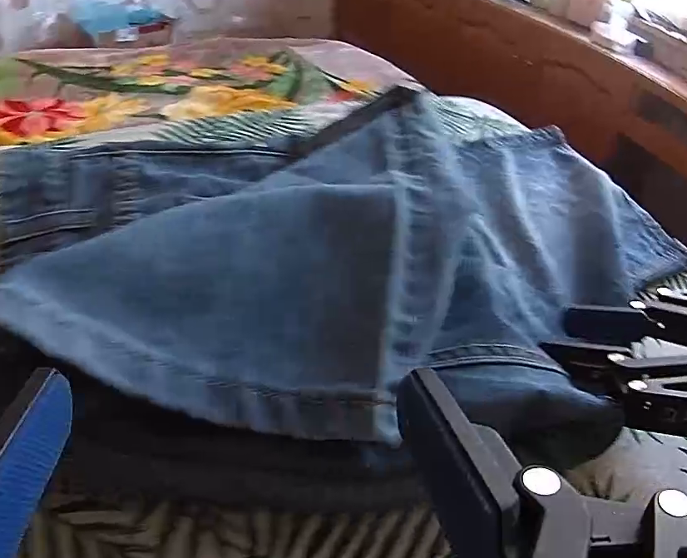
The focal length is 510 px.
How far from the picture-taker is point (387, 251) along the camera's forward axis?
192mm

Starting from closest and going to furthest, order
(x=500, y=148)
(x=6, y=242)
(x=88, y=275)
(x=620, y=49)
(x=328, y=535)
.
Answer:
1. (x=88, y=275)
2. (x=328, y=535)
3. (x=6, y=242)
4. (x=500, y=148)
5. (x=620, y=49)

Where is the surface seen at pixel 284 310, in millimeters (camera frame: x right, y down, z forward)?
(-20, 11, 173)

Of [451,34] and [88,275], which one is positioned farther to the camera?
[451,34]

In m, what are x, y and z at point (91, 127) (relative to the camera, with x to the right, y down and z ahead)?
(-0.475, -0.292, 0.873)

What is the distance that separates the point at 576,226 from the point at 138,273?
0.330 m

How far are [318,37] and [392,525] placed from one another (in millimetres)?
2223

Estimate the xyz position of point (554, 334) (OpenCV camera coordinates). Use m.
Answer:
(0.123, 0.032, 0.279)

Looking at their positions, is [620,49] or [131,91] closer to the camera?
[131,91]

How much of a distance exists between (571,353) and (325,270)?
13.6cm

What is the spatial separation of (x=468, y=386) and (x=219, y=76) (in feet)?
3.690

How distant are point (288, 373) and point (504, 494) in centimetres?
9.8

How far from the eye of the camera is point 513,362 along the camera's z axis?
0.664 ft

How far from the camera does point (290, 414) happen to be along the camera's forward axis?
0.156 meters

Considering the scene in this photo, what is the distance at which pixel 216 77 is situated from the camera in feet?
3.674

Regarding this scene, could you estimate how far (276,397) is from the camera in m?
0.157

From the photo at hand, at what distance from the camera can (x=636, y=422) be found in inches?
7.89

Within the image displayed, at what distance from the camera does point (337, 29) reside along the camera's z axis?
6.824 feet

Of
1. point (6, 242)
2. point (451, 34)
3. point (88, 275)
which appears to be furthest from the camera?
point (451, 34)

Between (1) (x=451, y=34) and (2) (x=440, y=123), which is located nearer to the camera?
(2) (x=440, y=123)

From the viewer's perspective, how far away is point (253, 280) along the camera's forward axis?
17.5 centimetres

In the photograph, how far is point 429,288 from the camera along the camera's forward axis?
0.195 m

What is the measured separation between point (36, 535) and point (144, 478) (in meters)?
0.049
